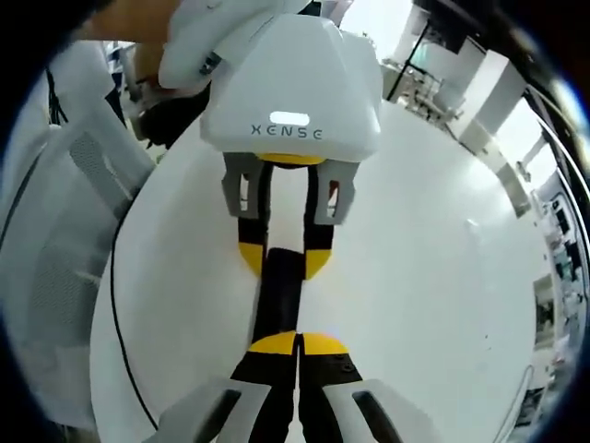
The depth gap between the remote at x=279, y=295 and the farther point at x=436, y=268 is 0.061 m.
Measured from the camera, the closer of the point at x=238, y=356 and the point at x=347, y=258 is the point at x=238, y=356.
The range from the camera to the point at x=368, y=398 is 0.046 m.
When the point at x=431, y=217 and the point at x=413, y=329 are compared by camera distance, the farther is the point at x=431, y=217.
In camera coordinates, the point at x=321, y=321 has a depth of 0.181 m.
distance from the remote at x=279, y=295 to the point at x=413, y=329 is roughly 0.170 m
